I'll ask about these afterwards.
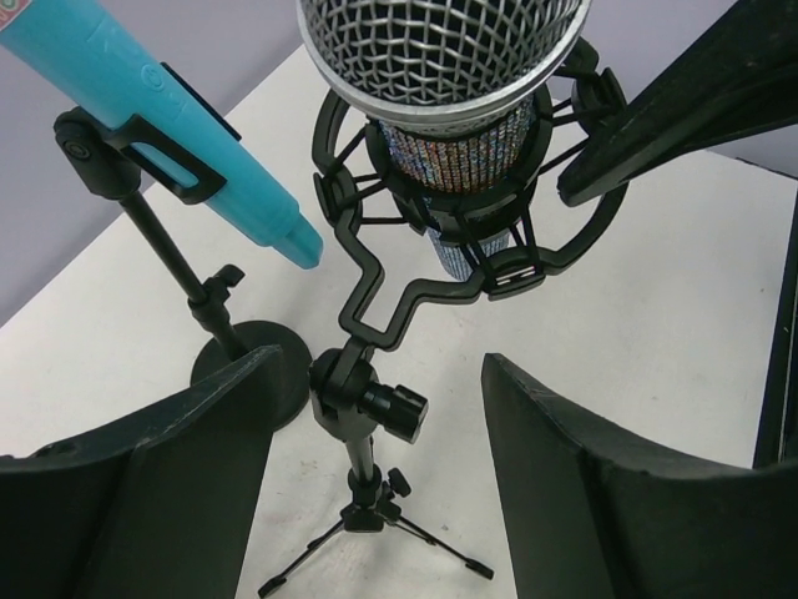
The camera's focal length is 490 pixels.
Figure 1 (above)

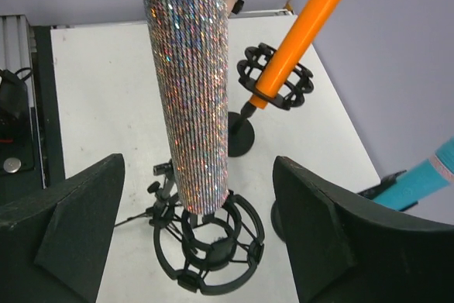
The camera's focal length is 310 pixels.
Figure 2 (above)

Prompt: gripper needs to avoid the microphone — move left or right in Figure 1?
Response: right

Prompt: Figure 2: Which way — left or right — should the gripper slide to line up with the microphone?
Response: right

